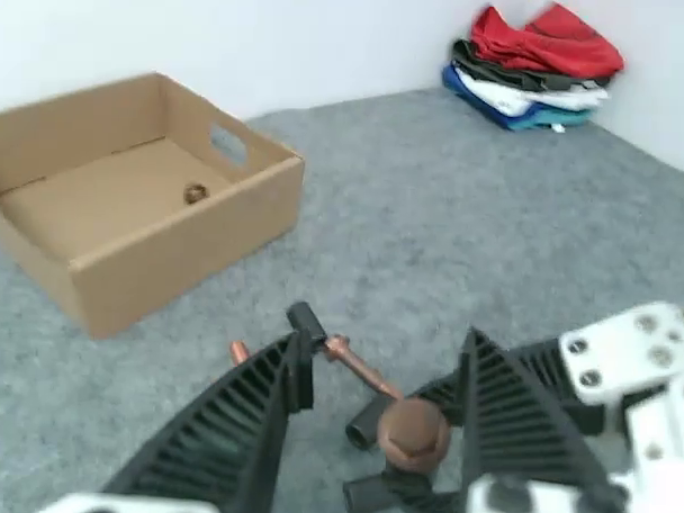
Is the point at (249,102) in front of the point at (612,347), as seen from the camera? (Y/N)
N
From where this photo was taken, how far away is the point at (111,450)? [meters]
0.280 m
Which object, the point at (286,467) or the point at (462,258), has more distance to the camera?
The point at (462,258)
